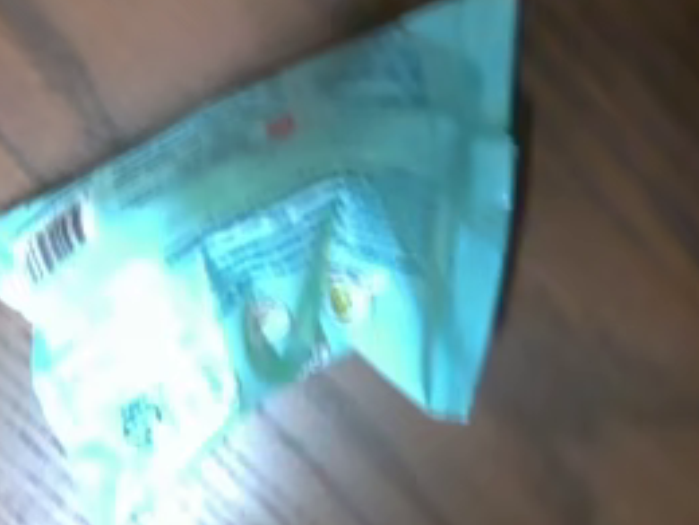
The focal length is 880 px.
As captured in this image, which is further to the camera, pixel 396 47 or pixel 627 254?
pixel 627 254

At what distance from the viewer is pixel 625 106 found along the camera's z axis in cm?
20.4

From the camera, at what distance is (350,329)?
0.176m

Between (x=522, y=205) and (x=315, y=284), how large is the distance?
2.31 inches

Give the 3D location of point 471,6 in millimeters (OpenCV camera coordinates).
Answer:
(24, -52, 195)

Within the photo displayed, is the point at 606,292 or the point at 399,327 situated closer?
the point at 399,327

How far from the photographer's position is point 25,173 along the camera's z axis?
0.689ft

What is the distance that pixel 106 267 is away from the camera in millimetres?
177

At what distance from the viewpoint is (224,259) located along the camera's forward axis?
16.9cm

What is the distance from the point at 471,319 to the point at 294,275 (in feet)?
0.124

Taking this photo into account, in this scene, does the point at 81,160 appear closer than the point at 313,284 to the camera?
No

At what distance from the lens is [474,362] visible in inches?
7.25

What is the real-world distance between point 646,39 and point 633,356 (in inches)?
2.68

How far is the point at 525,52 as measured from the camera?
203mm

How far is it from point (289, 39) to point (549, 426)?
10.8cm

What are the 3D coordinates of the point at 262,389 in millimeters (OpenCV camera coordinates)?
(-18, 26, 180)

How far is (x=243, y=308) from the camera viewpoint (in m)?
0.172

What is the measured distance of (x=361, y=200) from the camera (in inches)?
6.67

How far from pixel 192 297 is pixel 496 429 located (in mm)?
86

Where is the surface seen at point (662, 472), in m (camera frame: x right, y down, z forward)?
(0.071, 0.049, 0.217)

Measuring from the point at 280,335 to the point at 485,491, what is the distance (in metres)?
0.076
